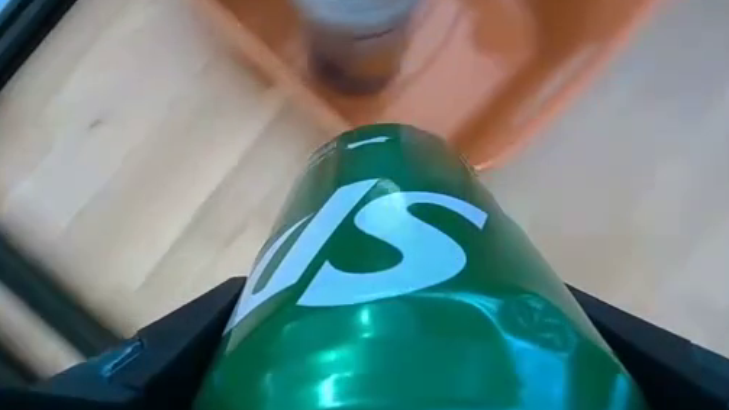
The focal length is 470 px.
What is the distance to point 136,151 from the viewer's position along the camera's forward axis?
31.0cm

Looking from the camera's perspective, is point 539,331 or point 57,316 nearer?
point 539,331

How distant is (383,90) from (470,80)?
0.06 meters

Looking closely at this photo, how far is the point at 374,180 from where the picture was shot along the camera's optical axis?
0.09m

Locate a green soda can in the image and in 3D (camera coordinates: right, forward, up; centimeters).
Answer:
(418, 290), at (0.7, 6.2, -1.1)

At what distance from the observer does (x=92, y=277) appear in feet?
1.00

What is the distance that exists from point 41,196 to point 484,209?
325mm

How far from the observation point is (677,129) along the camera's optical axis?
328 millimetres

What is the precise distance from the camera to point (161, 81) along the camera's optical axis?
31.4cm

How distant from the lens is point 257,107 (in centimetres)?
31.6

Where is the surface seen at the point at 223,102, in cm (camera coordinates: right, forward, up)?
(-9.6, 31.5, 7.0)

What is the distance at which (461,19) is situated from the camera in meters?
0.33

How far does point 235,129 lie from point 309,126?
5.0 centimetres

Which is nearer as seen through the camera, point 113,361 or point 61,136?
point 113,361

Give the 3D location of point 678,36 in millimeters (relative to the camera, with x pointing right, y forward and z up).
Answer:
(211, 332, 113)

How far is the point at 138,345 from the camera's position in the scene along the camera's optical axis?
69 mm

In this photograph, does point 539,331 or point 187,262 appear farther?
point 187,262

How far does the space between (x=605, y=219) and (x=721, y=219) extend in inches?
3.02
